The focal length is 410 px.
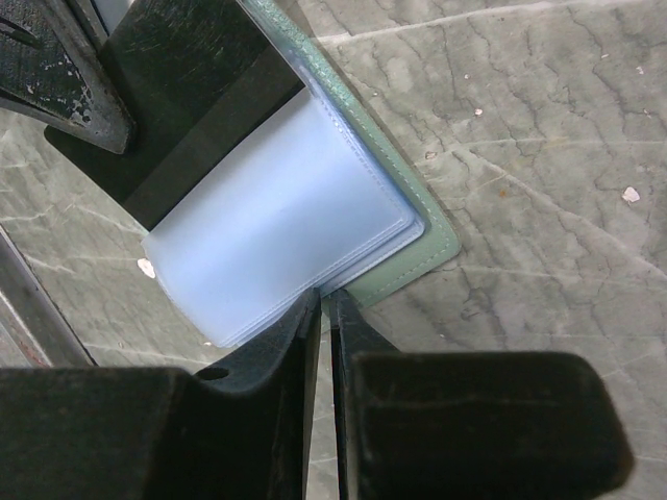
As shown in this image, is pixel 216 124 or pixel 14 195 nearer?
pixel 216 124

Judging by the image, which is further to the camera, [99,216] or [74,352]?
[74,352]

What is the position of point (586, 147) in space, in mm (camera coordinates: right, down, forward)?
(68, -28, 113)

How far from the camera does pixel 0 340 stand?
0.787 feet

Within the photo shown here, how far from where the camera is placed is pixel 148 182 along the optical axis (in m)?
0.148

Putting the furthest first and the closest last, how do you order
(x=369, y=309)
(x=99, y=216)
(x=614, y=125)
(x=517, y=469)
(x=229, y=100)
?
(x=99, y=216) > (x=369, y=309) > (x=229, y=100) > (x=614, y=125) > (x=517, y=469)

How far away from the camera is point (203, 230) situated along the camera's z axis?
0.147 metres

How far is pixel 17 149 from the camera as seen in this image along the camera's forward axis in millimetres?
181

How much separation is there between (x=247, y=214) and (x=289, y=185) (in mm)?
19

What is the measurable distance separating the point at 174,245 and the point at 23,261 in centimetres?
14.2

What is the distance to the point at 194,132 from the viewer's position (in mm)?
136

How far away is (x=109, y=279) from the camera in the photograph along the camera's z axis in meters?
0.192

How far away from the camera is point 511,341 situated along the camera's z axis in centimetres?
14.0

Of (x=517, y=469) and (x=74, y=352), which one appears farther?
(x=74, y=352)

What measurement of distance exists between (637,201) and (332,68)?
0.316ft

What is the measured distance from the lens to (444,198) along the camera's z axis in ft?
0.426

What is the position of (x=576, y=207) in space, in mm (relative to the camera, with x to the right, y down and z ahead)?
(69, -11, 119)

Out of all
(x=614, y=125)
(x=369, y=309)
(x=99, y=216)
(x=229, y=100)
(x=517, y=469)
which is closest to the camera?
(x=517, y=469)

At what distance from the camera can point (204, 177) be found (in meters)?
0.144

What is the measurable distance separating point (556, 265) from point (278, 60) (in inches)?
4.14

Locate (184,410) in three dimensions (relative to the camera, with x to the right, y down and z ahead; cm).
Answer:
(-1.4, 1.4, 3.5)

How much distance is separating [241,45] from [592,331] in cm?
14.1

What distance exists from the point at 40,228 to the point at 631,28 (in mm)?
241
